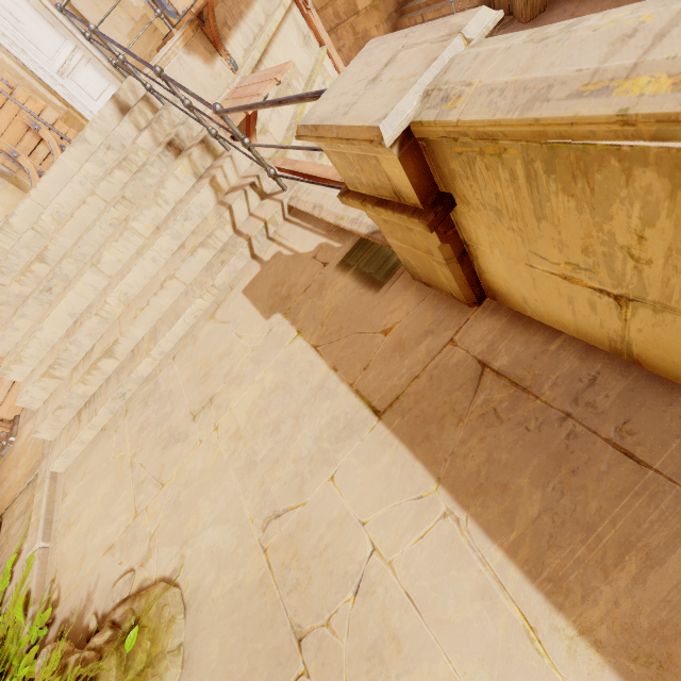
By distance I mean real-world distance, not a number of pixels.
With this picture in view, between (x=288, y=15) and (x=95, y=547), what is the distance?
10.1 m

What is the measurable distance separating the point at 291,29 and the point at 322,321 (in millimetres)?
8434

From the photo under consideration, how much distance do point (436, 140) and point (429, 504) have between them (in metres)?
1.48

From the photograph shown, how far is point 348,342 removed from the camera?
2332mm

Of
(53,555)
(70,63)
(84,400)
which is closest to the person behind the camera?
(53,555)

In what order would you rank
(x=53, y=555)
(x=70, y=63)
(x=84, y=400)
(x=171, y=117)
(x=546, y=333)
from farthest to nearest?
(x=70, y=63) → (x=171, y=117) → (x=84, y=400) → (x=53, y=555) → (x=546, y=333)

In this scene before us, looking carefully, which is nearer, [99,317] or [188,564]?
[188,564]

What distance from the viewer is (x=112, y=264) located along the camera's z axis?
4371 mm

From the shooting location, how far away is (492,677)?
3.87ft

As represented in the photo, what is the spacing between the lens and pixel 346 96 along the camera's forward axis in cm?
135

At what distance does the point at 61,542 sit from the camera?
3148 mm

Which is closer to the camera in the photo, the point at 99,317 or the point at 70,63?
the point at 99,317

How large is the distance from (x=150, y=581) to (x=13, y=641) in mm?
1529

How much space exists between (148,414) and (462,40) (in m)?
3.66

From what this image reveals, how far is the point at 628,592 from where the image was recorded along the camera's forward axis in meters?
1.10

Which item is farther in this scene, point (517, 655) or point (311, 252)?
point (311, 252)

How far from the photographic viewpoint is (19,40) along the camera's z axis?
7043mm

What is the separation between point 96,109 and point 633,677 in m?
11.7

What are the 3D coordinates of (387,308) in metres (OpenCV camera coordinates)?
(0.32, -0.22, 2.28)

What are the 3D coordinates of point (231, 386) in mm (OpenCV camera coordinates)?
(-908, 386, 2836)

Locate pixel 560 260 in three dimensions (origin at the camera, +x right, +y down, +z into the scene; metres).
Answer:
(0.76, -0.28, 1.18)

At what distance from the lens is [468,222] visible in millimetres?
1410

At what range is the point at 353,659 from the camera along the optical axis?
1.43 m
